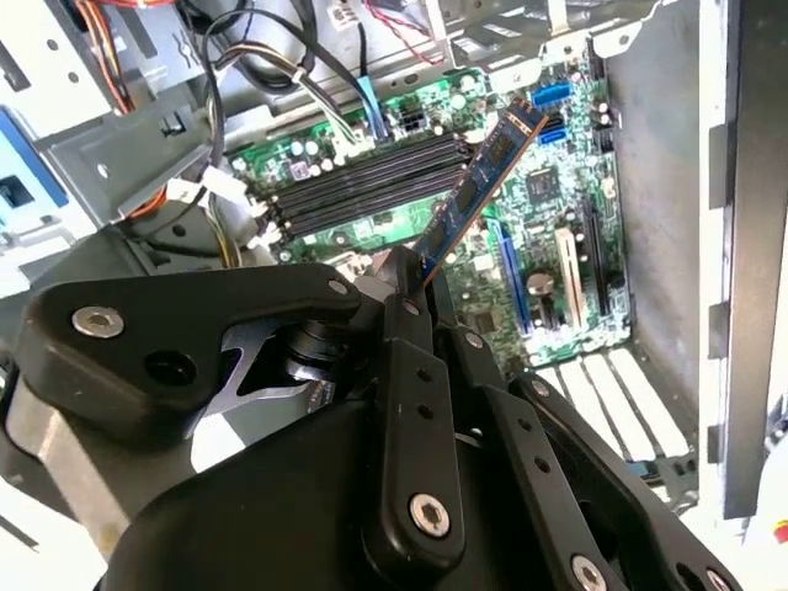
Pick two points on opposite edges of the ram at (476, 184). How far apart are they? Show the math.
Physical span ~ 5.3 cm
Opposite edges: (422, 262), (532, 107)
Span in pixels = sqrt((532 - 422)**2 + (262 - 107)**2) = 190 px
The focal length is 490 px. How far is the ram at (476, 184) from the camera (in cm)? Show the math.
Depth = focal length * physical span / span in pixels = 490 * 5.3 / 190 = 13.7 cm
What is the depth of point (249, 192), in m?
0.334
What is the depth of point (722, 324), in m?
0.208
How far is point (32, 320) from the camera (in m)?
0.064
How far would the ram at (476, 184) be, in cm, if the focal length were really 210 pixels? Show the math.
Depth = focal length * physical span / span in pixels = 210 * 5.3 / 190 = 5.9 cm
